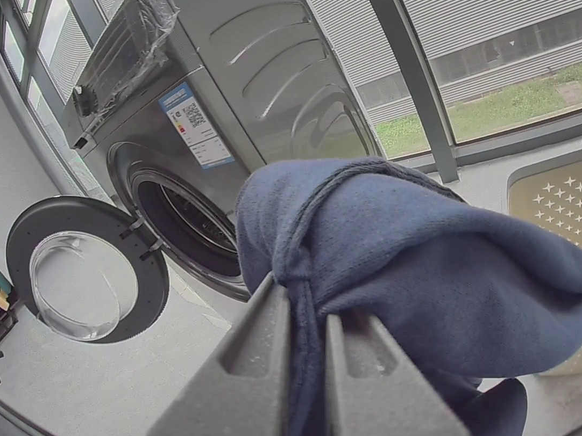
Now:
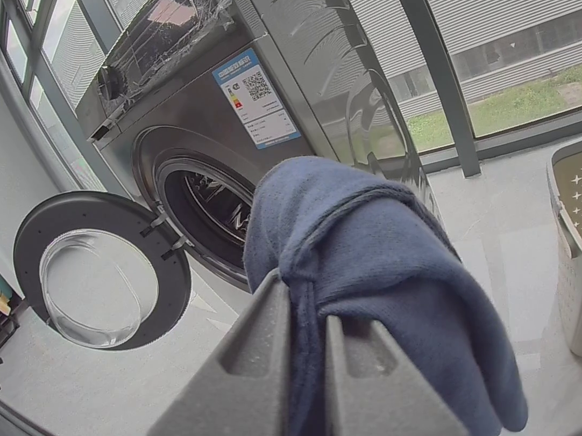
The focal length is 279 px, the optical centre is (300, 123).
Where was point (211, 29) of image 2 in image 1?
[150, 65]
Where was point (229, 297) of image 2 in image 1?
[205, 294]
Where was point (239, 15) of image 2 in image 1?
[174, 52]
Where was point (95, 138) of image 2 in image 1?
[76, 148]
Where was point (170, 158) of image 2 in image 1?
[138, 169]
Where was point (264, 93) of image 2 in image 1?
[200, 121]
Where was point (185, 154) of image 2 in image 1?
[151, 167]
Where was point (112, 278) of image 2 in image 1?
[94, 277]
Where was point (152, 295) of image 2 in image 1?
[132, 293]
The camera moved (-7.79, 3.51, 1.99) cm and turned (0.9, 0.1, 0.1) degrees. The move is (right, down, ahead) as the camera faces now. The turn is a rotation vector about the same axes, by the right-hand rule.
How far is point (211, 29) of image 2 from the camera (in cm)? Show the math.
Match in image 1: (150, 65)
Lens distortion: too large to triangulate
Estimated depth ≈ 27.3 cm
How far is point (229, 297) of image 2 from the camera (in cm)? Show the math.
Match in image 1: (205, 294)
Lens distortion: too large to triangulate
Estimated depth ≈ 70.1 cm
